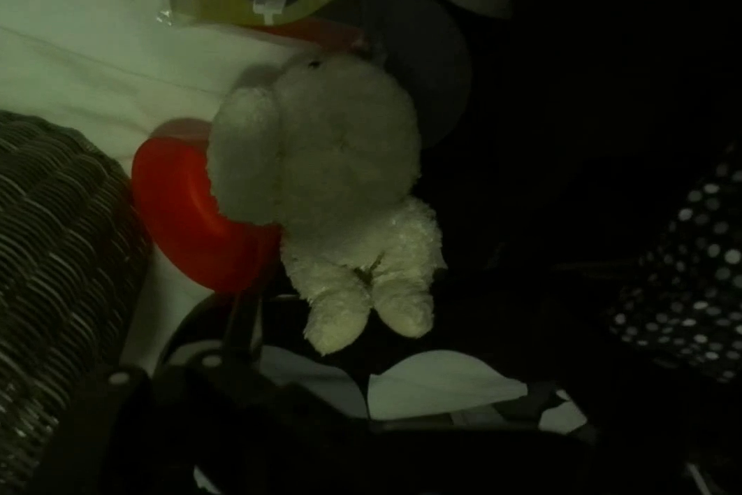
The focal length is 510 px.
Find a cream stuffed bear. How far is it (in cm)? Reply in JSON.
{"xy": [314, 135], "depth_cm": 27.2}
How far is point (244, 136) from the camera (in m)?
0.266
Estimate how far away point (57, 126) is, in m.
0.377
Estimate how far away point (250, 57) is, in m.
0.331
